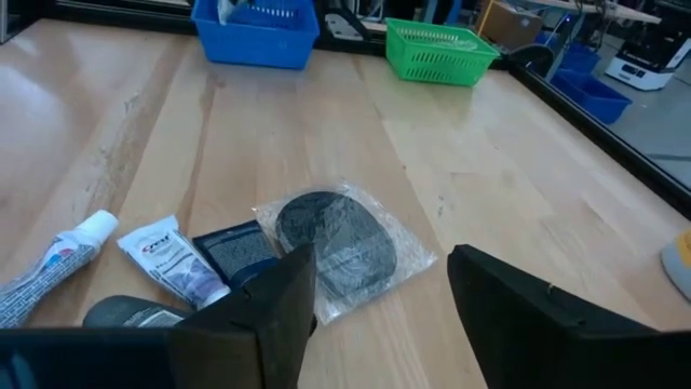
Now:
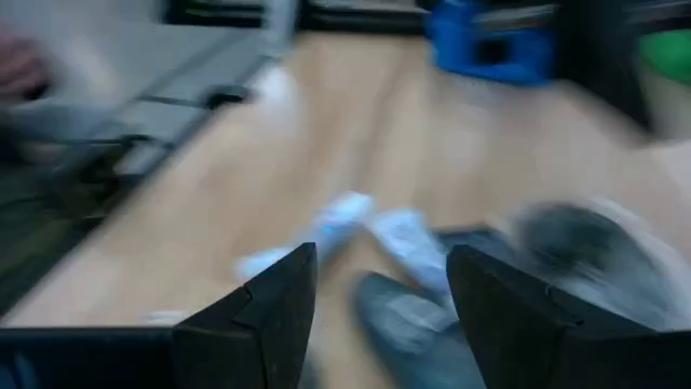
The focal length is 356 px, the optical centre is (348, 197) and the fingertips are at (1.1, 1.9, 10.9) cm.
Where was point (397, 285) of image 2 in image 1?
[151, 303]
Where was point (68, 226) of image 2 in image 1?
out of view
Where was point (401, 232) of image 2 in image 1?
[150, 245]
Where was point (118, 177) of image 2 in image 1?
out of view
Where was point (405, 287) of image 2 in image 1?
[159, 304]
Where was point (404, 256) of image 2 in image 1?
[153, 270]
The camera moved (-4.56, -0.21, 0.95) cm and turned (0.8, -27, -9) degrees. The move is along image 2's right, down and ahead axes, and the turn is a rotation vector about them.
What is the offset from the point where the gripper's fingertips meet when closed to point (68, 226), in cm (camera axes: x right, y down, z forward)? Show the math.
Same point in image 1: out of view, so can't triangulate
Depth by eye ≈ 24.5 cm
Right of the camera ≈ -19.6 cm
Down from the camera ≈ 2.0 cm
Offset = (right, down, depth) − fingertips = (-19.6, 2.0, 24.5) − (1.1, 1.9, 10.9) = (-20.7, 0.1, 13.6) cm
If I closed now, would that point be between the fingertips? no
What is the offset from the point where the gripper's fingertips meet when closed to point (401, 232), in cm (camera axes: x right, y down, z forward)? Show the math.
Same point in image 1: (150, 245)
Lens distortion: small
Without the rotation = (150, 245) rotated by (-0.8, 27, 9) degrees = (330, 228)
Shift in x = 330 − 401 = -71 px
Pixels from centre = 330 − 348 = -18 px
Depth = (focal length × move right − pixels from centre × move ahead) / shift = (356 × (-4.56) − (-18) × 0.95) / (-71) = (-1623.36 − (-17.1)) / (-71) = -1606.26 / (-71) = 22.6 cm
Right of the camera = (x − centre x) × depth / focal length = (401 − 348) × 22.6 / 356 = 3.4 cm
Down from the camera = (y − centre y) × depth / focal length = (232 − 197) × 22.6 / 356 = 2.2 cm
Offset = (right, down, depth) − fingertips = (3.4, 2.2, 22.6) − (1.1, 1.9, 10.9) = (2.3, 0.3, 11.7) cm
If I closed now, would that point be between the fingertips? no
